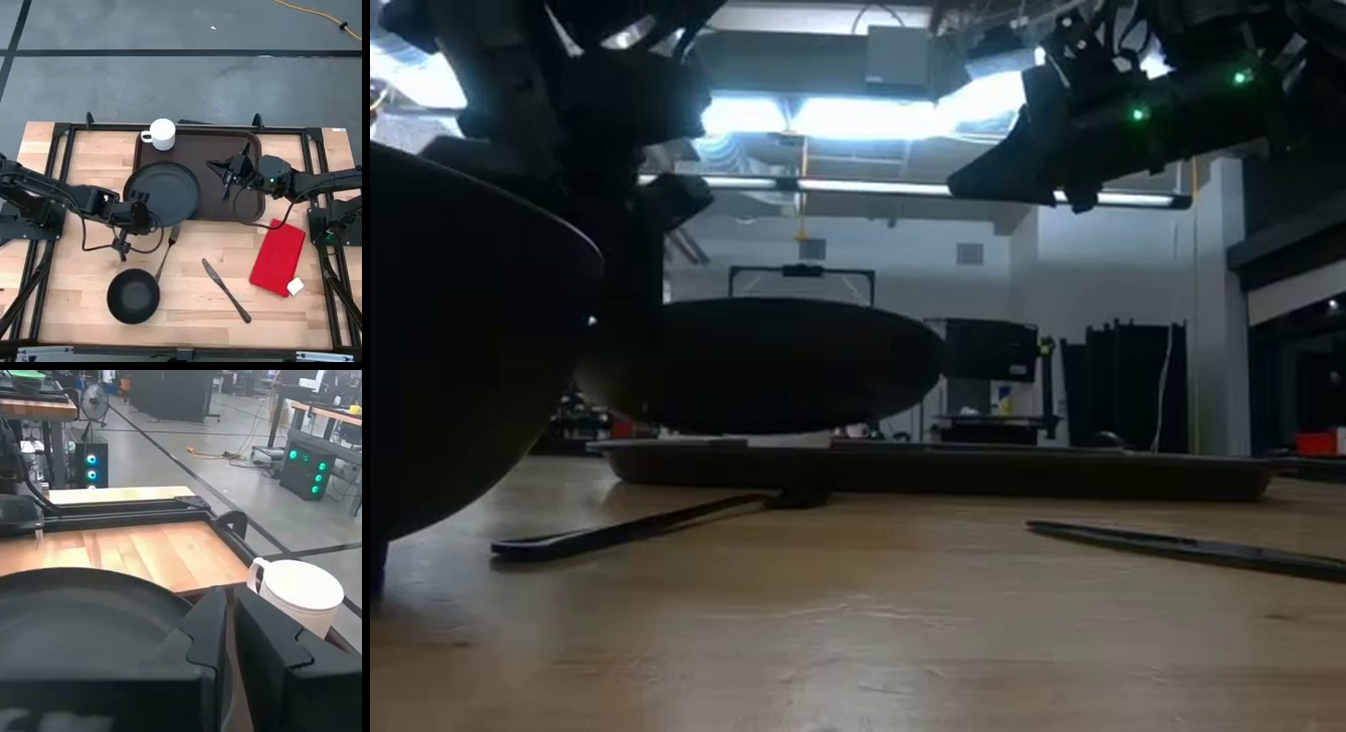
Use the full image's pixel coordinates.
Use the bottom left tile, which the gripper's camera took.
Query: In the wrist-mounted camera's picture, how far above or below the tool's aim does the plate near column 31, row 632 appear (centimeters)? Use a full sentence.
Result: For the arm to point straight at the plate near column 31, row 632, its up/down shift in the gripper's own frame is 11.5 cm down.
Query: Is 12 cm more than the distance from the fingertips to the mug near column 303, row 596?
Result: No.
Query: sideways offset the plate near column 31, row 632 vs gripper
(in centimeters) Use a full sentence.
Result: I need to move sideways to line up with the plate near column 31, row 632, and the move is 16.2 cm to the left.
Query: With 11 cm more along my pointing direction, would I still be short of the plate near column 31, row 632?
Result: Yes.
